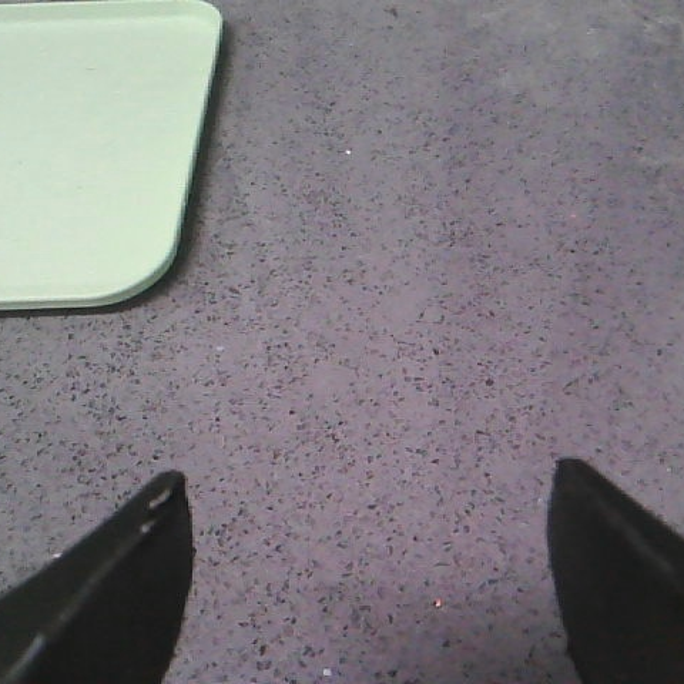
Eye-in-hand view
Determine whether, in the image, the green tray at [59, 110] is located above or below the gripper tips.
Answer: above
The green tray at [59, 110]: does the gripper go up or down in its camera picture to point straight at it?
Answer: up
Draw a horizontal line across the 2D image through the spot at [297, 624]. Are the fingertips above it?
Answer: yes
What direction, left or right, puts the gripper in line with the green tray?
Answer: left
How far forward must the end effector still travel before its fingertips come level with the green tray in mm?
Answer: 337
